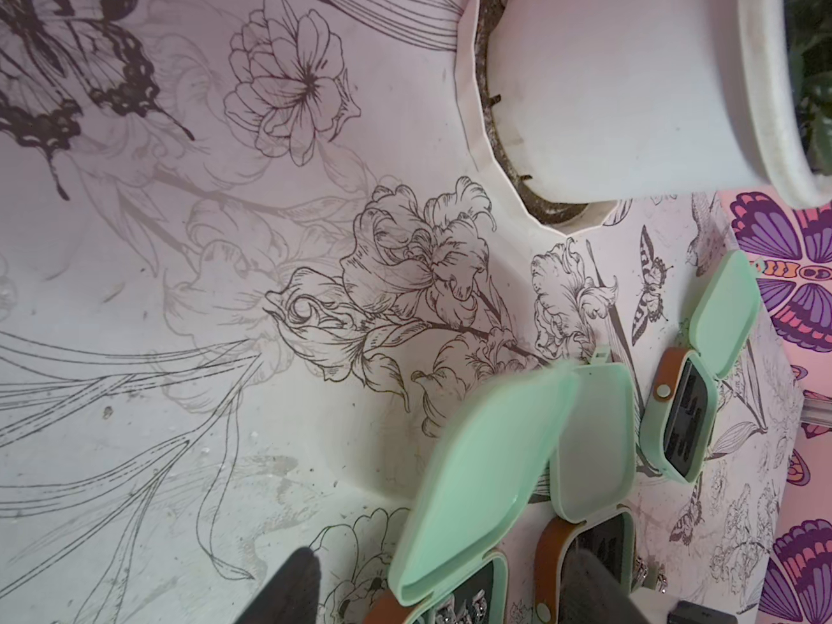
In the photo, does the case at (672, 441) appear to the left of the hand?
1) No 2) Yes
1
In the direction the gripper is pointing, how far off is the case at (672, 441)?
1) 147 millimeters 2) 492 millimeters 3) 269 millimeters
3
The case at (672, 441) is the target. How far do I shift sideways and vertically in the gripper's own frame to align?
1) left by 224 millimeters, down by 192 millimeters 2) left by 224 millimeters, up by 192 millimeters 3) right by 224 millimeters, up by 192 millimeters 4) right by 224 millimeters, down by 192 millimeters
4
